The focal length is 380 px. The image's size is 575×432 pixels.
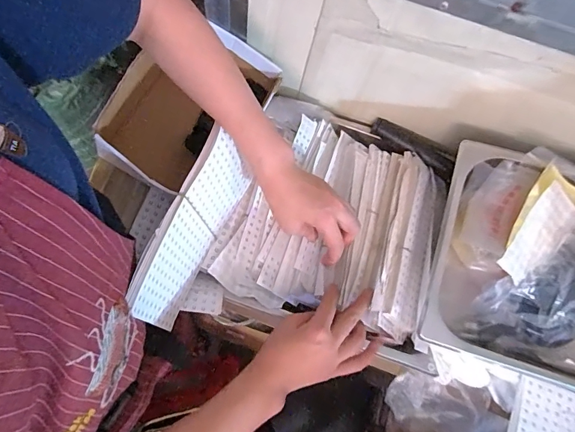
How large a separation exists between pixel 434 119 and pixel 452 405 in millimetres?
427

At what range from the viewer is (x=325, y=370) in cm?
44.7

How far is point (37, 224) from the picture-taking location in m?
0.220

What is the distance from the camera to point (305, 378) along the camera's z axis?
441 mm

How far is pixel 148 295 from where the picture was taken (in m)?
0.388

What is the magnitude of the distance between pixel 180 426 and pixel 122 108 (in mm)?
396

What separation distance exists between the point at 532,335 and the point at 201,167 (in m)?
0.445

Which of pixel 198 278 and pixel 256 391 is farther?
pixel 198 278

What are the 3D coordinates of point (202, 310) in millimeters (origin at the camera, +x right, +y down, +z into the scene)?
(-111, 121, 486)

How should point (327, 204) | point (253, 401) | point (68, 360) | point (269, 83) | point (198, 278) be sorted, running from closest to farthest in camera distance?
point (68, 360) < point (253, 401) < point (327, 204) < point (198, 278) < point (269, 83)

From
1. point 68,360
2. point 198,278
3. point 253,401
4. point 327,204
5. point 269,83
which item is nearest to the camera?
point 68,360

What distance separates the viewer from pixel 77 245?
0.832 feet

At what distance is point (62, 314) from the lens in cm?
23.8

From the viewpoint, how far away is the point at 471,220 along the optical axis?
511mm

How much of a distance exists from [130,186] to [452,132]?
1.521ft

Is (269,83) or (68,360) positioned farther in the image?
(269,83)

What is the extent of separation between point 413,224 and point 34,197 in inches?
17.98

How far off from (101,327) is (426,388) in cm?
46.9

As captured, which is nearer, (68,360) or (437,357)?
(68,360)

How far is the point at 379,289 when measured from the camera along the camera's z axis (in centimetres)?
49.6

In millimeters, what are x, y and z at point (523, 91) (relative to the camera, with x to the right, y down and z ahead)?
(277, -147, 481)

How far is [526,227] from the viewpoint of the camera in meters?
0.468

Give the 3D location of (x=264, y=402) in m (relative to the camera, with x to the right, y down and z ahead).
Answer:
(-0.026, 0.199, 0.408)
